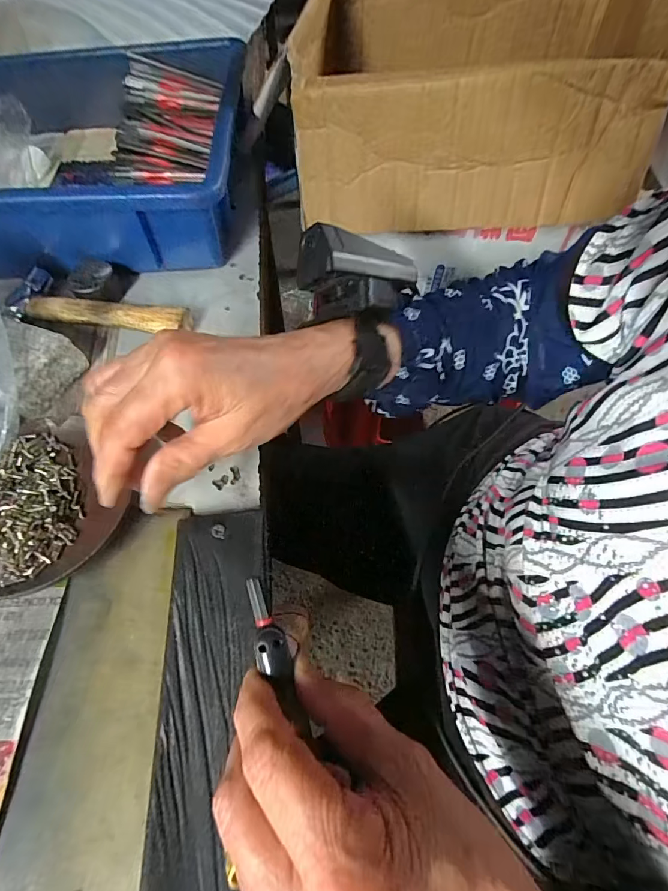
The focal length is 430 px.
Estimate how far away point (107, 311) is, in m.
0.332
